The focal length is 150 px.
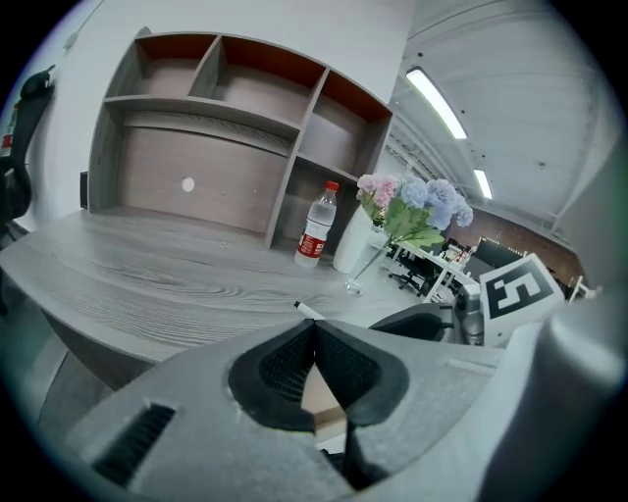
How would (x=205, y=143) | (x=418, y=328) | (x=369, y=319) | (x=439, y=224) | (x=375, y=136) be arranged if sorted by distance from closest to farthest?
(x=418, y=328), (x=439, y=224), (x=369, y=319), (x=205, y=143), (x=375, y=136)

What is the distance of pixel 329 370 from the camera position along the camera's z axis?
8.0 cm

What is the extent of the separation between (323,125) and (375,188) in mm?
310

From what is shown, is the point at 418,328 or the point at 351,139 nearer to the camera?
the point at 418,328

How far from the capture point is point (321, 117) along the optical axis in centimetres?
40.4

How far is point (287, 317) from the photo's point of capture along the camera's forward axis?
0.22 metres

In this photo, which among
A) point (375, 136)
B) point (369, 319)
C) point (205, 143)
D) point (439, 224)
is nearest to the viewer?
point (439, 224)

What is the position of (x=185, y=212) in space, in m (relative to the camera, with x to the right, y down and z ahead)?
(-0.438, -0.126, 0.402)

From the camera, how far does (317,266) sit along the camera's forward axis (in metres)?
0.42

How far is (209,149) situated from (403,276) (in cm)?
320.2

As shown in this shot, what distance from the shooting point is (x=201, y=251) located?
28.2 centimetres

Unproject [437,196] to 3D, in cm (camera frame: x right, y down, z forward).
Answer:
(19.6, -8.5, 19.1)

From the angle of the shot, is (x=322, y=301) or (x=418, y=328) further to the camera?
(x=322, y=301)

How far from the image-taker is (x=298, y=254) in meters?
0.38

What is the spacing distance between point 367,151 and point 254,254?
0.51m

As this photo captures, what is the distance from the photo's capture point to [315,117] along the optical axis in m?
0.40

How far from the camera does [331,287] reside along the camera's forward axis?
342 mm

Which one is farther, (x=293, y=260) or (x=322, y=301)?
(x=293, y=260)

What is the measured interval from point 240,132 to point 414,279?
11.270 feet

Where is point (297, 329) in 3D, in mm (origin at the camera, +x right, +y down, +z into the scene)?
(-11, 53, 90)

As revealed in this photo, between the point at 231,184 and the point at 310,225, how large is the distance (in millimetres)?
311

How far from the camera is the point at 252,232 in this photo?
485mm

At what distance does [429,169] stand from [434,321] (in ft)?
16.35
